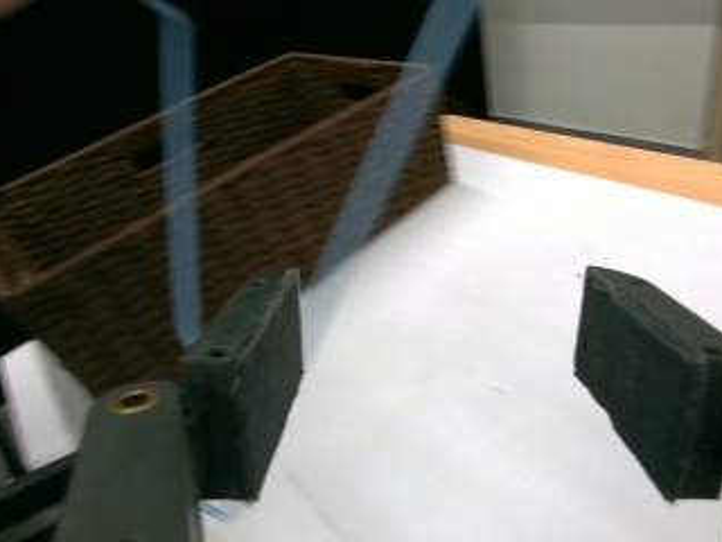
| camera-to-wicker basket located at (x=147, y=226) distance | 338 millimetres |
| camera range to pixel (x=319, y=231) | 419 millimetres |
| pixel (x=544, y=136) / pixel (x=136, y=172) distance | 468 millimetres |
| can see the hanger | no |
